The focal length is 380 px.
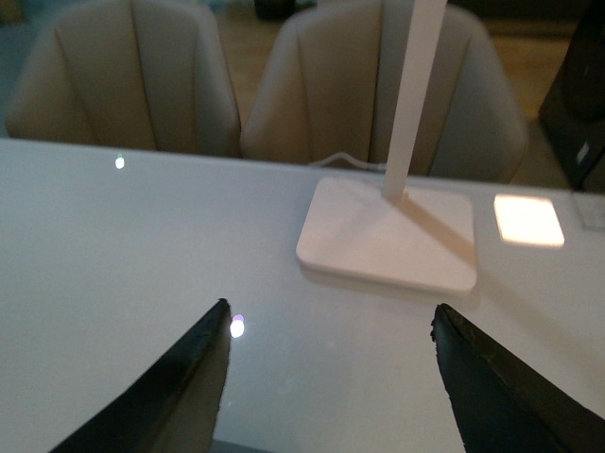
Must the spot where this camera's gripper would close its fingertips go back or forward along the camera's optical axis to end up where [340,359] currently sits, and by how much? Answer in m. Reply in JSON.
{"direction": "forward", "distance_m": 0.335}

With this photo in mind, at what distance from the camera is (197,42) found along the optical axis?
0.74 meters

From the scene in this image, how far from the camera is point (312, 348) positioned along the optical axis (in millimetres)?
446

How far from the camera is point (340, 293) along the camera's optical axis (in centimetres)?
50.4

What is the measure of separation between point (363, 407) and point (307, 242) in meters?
0.23

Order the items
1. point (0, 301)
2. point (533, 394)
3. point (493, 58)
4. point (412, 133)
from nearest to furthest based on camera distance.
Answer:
1. point (533, 394)
2. point (412, 133)
3. point (0, 301)
4. point (493, 58)

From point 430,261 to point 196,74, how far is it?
58.3 centimetres

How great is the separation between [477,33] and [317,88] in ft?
0.96

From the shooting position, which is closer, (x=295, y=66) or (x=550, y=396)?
(x=550, y=396)

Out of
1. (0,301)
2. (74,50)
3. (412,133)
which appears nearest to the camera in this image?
(412,133)

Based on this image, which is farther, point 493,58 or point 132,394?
point 493,58

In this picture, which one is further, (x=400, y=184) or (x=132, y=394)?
(x=400, y=184)

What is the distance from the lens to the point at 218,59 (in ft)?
2.42

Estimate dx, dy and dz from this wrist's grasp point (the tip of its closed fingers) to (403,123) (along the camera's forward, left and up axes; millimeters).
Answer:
(322, -105, 144)

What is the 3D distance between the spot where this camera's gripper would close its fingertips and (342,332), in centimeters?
37.7

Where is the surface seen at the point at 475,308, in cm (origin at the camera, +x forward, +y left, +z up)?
(47.9, -22.1, -9.9)

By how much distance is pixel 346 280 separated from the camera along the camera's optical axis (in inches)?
20.41

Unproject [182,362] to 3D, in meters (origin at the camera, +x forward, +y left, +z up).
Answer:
(0.074, 0.024, -0.026)

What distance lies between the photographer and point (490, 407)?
73 millimetres

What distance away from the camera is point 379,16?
0.65 metres

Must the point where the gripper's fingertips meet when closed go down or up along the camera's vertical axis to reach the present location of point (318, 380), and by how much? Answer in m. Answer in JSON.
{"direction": "down", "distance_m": 0.144}

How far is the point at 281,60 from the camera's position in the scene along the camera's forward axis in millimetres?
680

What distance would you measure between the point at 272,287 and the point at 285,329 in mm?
70

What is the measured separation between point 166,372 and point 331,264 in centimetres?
44.1

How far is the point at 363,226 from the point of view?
1.833 ft

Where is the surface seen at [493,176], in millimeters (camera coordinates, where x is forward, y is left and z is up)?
(647, -330, 95)

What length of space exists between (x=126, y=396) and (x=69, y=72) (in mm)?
955
